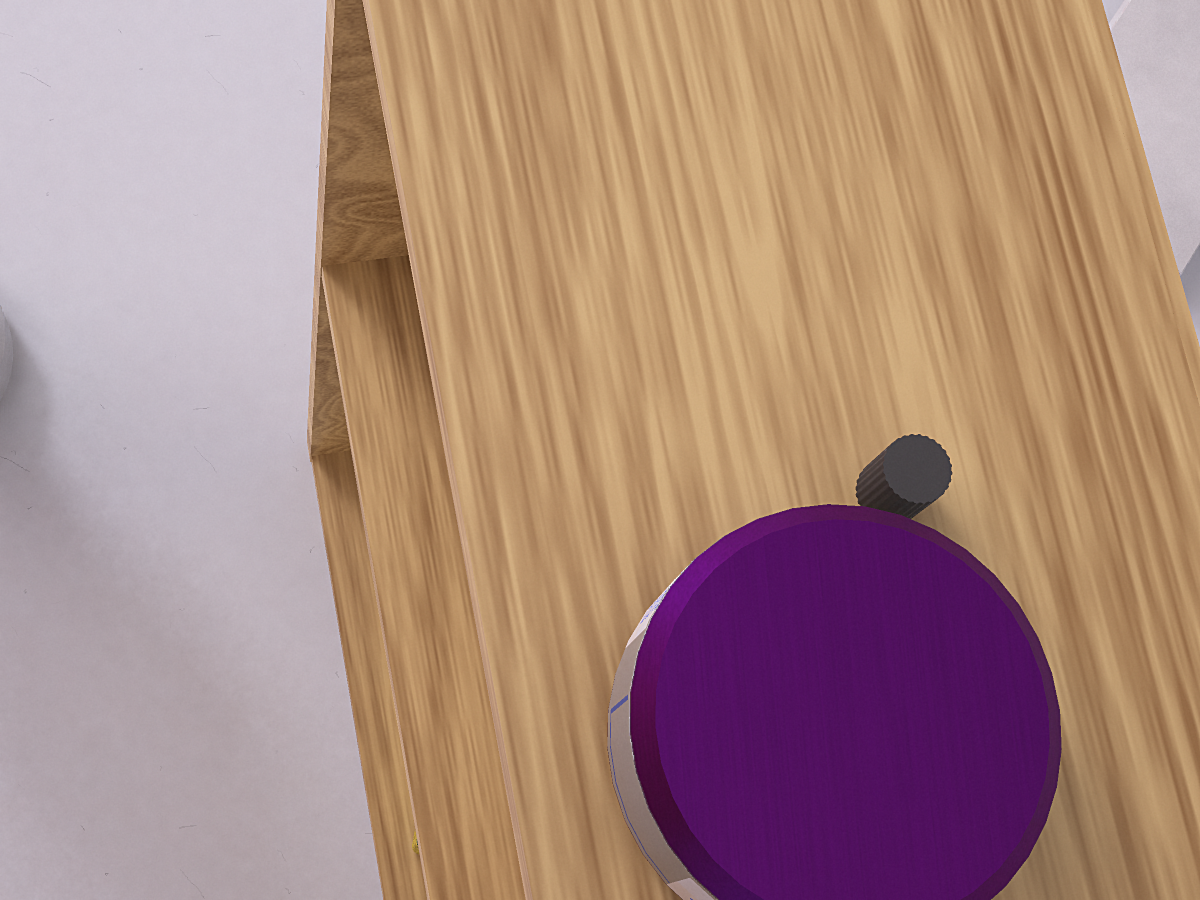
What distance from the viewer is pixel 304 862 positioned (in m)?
0.870

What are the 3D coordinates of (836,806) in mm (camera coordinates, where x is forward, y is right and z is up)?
(358, 44, -66)

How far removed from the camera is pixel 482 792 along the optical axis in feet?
2.073

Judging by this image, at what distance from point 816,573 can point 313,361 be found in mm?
451

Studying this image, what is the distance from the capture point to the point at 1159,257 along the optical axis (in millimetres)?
440

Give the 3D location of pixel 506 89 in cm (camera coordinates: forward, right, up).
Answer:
(42.5, -2.1, 8.0)

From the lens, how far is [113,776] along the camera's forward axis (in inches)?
34.15

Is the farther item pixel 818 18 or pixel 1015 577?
pixel 818 18

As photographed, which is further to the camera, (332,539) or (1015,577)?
(332,539)

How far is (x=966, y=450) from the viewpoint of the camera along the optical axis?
420mm

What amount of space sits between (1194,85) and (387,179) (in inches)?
22.41

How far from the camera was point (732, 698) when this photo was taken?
360mm

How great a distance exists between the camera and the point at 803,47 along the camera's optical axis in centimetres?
44.0

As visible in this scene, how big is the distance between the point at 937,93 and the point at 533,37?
3.69 inches

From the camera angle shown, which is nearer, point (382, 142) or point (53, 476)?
point (382, 142)

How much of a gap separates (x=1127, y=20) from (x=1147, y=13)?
0.042 feet

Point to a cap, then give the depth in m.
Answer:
(905, 476), 0.394 m

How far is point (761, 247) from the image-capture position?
425mm
